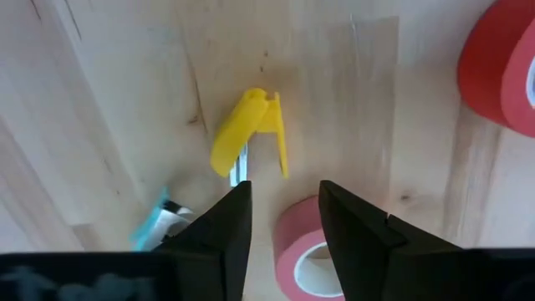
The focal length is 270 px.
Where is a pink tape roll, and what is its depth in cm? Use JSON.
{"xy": [303, 245], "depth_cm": 12.9}
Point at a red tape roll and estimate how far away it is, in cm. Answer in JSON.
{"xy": [501, 68], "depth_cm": 9.8}
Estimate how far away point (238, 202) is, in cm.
8.5
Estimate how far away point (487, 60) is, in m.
0.10
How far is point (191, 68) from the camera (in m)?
0.12
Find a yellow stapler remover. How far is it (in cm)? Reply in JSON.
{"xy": [249, 133], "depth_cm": 12.1}
